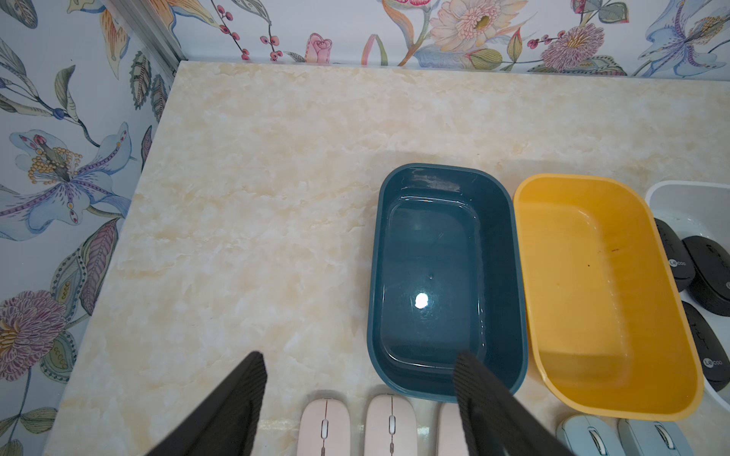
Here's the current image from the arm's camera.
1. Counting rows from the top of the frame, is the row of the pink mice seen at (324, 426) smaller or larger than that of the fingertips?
Larger.
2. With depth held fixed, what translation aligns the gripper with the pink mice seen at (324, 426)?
Left: 4cm / down: 22cm.
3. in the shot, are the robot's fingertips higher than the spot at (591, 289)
No.
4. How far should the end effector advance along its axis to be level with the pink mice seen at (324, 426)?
9cm.
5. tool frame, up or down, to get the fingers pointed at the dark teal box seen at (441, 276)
Down.
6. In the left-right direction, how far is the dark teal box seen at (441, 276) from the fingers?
Right: 11cm.
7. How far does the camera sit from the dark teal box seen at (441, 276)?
34cm.
